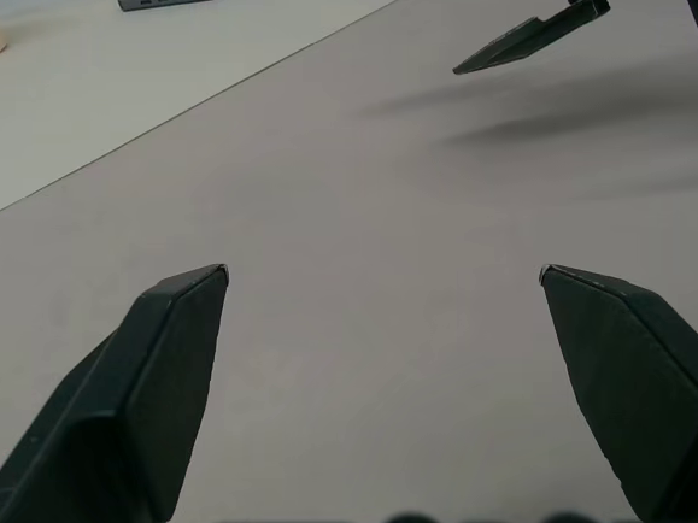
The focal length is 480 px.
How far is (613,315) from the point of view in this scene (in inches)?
3.15

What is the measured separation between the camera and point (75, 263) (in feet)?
0.850

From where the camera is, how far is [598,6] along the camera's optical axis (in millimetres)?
252

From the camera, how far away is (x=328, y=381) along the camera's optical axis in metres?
0.198

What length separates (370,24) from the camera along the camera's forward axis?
47.5 centimetres

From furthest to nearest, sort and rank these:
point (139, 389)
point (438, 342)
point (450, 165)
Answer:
point (450, 165), point (438, 342), point (139, 389)

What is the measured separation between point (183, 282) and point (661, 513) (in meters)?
0.083

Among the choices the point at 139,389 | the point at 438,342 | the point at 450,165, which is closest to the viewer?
the point at 139,389

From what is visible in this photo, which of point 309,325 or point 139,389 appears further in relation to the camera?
point 309,325

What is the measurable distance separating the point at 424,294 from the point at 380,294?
0.069 feet

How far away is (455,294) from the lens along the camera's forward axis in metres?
0.224

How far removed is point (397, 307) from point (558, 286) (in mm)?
125

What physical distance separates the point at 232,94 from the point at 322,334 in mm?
256

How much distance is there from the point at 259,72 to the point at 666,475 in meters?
0.413

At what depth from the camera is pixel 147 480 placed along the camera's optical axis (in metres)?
0.064

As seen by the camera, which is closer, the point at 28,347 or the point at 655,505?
the point at 655,505

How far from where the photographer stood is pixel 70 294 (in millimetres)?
245

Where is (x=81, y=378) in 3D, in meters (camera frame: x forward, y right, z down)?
(0.063, -0.036, 0.016)

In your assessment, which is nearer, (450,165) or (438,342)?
(438,342)

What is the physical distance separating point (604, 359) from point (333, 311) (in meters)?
0.150

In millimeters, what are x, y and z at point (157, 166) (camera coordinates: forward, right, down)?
(317, -130, -64)

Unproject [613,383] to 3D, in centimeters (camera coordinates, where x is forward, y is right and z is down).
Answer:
(8.0, 4.4, 2.1)

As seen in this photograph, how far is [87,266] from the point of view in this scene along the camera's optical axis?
25.7cm
